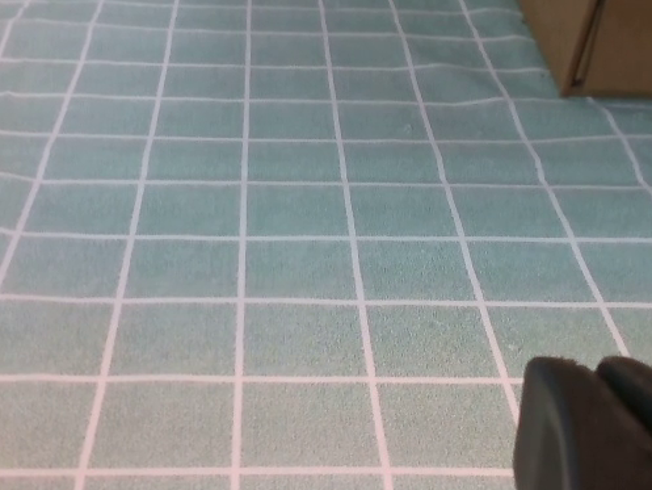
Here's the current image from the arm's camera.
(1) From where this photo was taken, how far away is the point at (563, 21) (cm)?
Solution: 44.3
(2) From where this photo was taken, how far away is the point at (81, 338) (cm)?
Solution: 28.9
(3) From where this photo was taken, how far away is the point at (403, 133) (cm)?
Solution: 40.6
